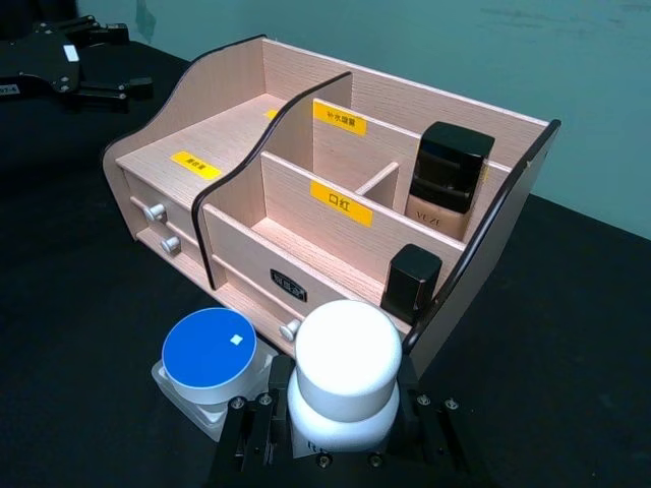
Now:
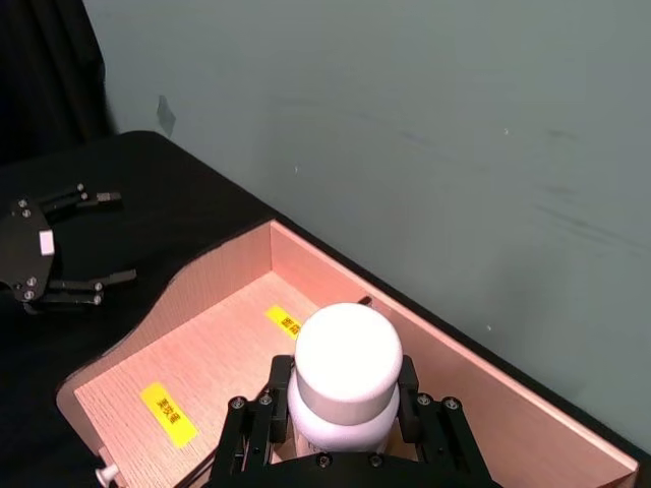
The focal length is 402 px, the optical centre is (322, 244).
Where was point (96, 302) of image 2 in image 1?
[121, 97]
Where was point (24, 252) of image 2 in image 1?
[53, 59]
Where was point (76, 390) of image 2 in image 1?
[117, 159]
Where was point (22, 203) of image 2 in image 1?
[44, 25]
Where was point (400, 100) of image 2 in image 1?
out of view
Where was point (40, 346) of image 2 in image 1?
[67, 183]
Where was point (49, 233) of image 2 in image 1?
[72, 46]
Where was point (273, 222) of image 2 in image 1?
[263, 38]
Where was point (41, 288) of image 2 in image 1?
[74, 84]
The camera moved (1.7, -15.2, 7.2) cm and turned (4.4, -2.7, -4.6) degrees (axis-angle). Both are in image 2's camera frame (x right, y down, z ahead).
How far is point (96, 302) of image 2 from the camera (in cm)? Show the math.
In image 1: (121, 97)
Lens distortion: small
Corrected for the turn = (121, 97) rotated by (-4.4, 2.7, 4.6) degrees = (159, 120)
Parallax in y = 120 − 302 = -182 px
Pixels from centre = 120 − 244 = -124 px
Depth = (focal length × move down − pixels from centre × move ahead) ÷ parallax = (402 × (-15.2) − (-124) × 7.2) ÷ (-182) = (-6110.4 − (-892.8)) ÷ (-182) = -5217.6 ÷ (-182) = 28.7 cm
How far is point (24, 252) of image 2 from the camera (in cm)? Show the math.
In image 1: (53, 59)
Lens distortion: small
Corrected for the turn = (53, 59) rotated by (-4.4, 2.7, 4.6) degrees = (101, 81)
Parallax in y = 81 − 252 = -171 px
Pixels from centre = 81 − 244 = -163 px
Depth = (focal length × move down − pixels from centre × move ahead) ÷ parallax = (402 × (-15.2) − (-163) × 7.2) ÷ (-171) = (-6110.4 − (-1173.6)) ÷ (-171) = -4936.8 ÷ (-171) = 28.9 cm
